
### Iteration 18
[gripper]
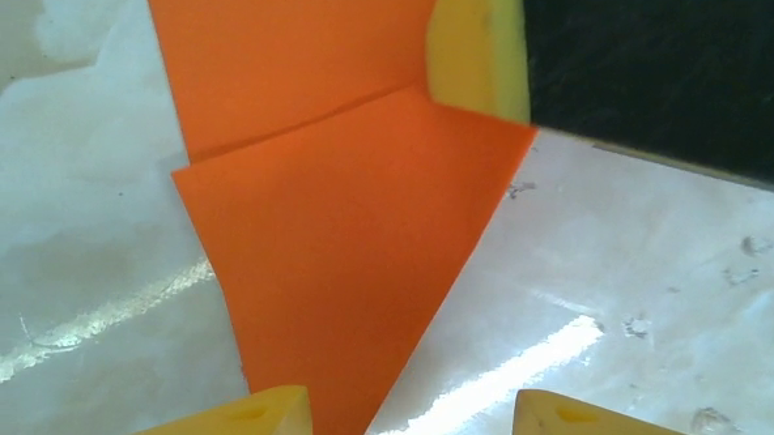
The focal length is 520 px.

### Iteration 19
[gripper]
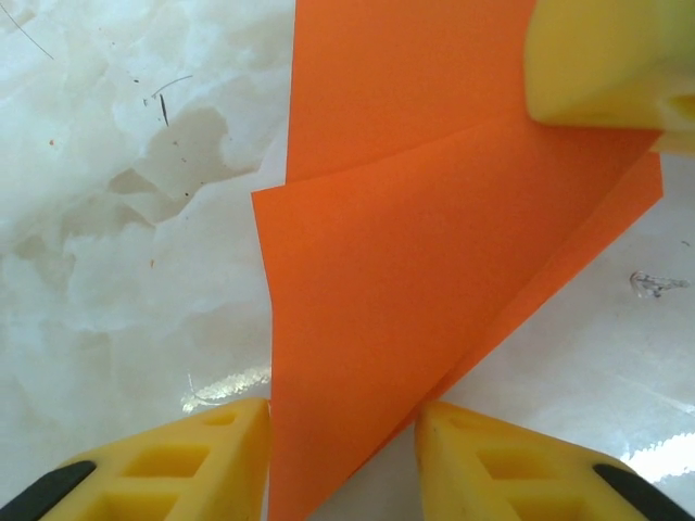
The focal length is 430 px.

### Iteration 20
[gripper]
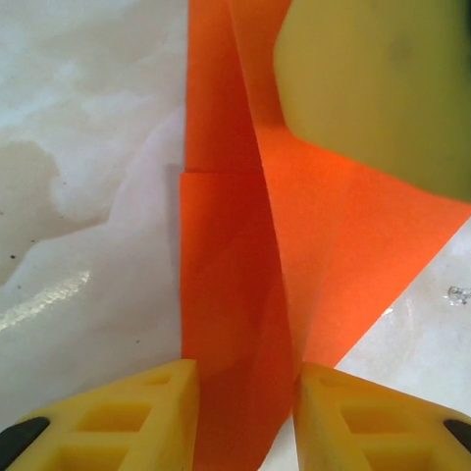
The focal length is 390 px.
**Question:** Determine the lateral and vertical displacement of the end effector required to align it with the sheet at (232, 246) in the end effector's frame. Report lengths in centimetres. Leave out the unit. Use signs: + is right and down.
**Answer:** [-0.4, -2.9]

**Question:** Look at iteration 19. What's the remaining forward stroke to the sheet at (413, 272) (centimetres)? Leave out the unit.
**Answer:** 2.1

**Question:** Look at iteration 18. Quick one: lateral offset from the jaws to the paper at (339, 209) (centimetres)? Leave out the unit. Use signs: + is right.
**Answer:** -1.9

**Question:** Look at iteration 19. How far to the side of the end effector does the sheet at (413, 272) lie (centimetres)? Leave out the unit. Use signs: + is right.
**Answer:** 1.6

